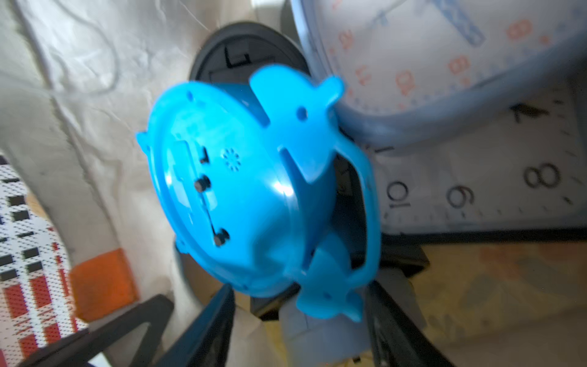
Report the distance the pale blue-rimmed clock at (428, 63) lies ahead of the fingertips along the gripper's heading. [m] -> 0.023 meters
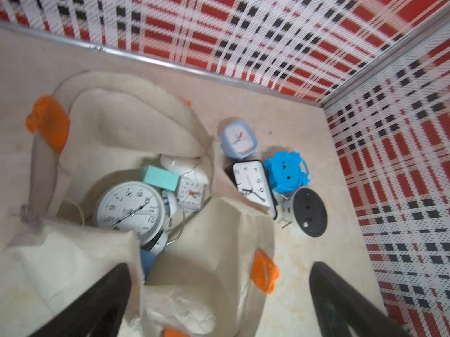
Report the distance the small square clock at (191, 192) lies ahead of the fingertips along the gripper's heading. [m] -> 0.250 meters
